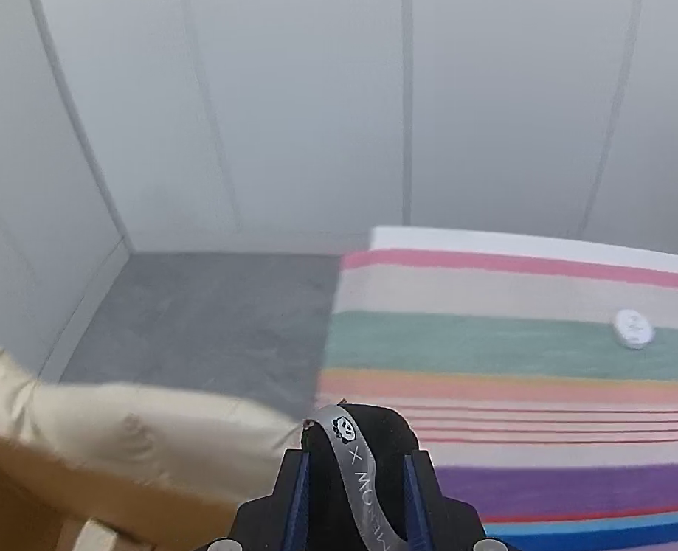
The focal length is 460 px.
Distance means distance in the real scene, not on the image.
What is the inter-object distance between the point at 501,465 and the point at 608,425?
134 millimetres

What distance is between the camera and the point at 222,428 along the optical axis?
0.37 m

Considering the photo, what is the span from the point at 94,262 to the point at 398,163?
910mm

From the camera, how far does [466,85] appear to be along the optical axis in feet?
2.91

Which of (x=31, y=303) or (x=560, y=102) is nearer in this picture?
(x=560, y=102)

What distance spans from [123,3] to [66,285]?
0.76 meters

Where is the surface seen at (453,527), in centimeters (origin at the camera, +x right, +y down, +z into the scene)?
(2.3, 5.0, 7.8)

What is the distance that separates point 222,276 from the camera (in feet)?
4.21

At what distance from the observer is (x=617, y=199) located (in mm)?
981

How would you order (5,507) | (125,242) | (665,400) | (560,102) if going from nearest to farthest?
(5,507) < (665,400) < (560,102) < (125,242)

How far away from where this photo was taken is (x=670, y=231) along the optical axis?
3.256ft

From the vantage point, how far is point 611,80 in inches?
30.95

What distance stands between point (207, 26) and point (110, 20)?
0.26 meters

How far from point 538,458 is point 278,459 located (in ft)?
0.82

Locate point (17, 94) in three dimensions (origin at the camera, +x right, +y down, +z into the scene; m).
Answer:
(-0.777, -0.483, 0.844)

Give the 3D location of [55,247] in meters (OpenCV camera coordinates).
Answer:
(-0.760, -0.105, 1.056)

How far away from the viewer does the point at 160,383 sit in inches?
40.52

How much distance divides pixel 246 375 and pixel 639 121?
109.3 centimetres

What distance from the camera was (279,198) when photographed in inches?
46.70

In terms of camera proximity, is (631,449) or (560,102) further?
(560,102)

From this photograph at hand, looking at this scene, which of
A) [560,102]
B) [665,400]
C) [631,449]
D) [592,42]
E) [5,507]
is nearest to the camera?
[5,507]

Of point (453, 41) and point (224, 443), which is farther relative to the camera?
point (453, 41)

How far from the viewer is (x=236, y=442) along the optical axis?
0.37 m
